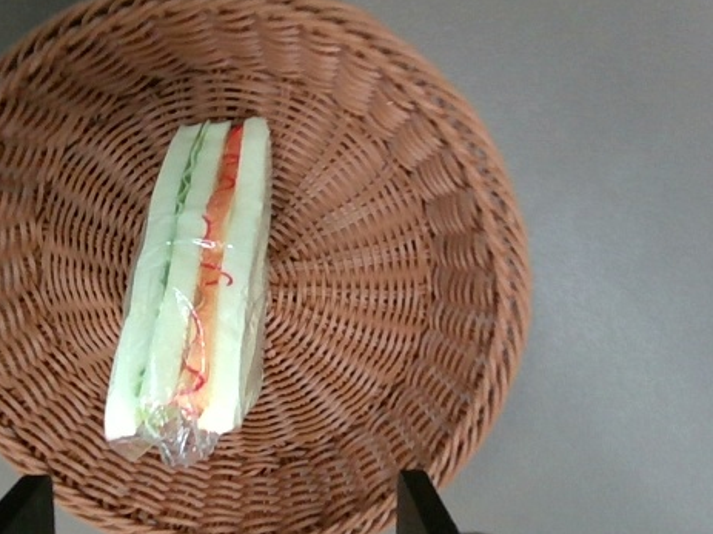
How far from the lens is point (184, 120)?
0.986 feet

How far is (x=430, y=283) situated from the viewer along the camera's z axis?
0.322 meters

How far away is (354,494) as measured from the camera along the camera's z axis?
0.320m

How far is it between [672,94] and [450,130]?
5.30 inches

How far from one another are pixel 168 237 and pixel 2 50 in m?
0.158

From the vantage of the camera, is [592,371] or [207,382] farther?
[592,371]

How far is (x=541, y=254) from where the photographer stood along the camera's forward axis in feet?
1.093

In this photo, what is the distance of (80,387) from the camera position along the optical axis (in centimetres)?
33.7

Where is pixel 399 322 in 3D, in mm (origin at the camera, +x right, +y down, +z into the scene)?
(23, 30, 327)

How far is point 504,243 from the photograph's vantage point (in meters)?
0.274

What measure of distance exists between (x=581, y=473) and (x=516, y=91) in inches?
8.88

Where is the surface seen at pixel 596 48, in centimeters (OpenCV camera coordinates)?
(12.0, -11.0, 30.6)

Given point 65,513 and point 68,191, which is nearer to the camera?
point 68,191

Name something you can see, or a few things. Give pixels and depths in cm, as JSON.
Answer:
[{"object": "basket", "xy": [430, 334], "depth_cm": 32.5}, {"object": "sandwich", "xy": [200, 296], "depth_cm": 23.8}]

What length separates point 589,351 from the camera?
34.8cm

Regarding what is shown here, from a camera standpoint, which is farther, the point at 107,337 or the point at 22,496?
the point at 107,337

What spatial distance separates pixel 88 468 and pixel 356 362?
16.0cm

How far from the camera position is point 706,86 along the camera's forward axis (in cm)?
31.2
